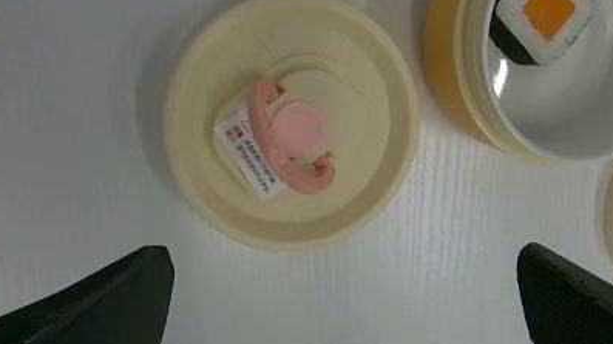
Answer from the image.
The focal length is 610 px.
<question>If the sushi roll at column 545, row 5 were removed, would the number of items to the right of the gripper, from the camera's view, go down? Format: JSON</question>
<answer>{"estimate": "yes"}</answer>
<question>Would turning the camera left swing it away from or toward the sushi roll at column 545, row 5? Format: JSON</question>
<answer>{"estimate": "away from"}</answer>
